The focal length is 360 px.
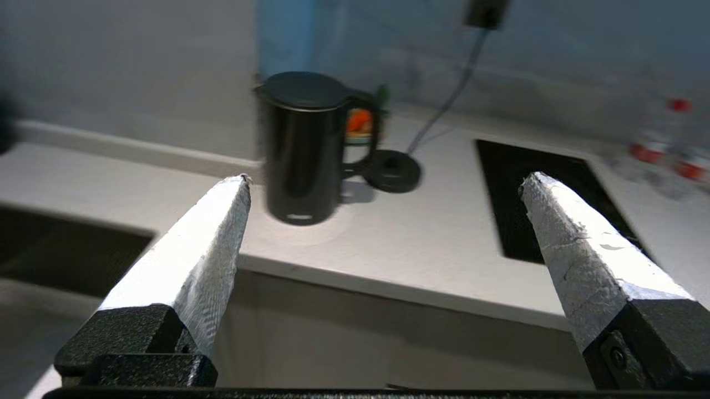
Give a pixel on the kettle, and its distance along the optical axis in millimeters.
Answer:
[302, 149], 539 millimeters

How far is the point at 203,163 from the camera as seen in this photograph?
649mm

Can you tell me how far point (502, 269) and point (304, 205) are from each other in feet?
1.174

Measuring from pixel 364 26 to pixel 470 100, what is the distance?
1.100 ft

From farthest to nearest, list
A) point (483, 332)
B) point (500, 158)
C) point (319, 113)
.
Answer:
point (500, 158) > point (483, 332) > point (319, 113)

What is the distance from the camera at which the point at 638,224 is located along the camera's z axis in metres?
0.762

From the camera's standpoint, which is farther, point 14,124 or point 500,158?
point 500,158

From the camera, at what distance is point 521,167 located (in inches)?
34.59

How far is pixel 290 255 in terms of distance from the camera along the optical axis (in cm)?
59.4

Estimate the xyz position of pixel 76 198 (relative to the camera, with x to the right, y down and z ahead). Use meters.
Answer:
(-0.485, -0.011, 0.616)

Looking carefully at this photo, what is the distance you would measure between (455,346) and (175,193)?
1.921 ft

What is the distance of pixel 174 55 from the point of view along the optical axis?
531mm

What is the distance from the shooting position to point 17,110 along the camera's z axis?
2.024ft

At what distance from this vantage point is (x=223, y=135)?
2.010 ft

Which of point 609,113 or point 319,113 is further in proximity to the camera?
point 609,113

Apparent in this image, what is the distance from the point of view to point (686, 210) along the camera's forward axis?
0.824 m

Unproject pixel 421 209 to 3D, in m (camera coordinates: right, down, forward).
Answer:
(0.128, 0.010, 0.721)

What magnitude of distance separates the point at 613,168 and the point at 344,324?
804 mm
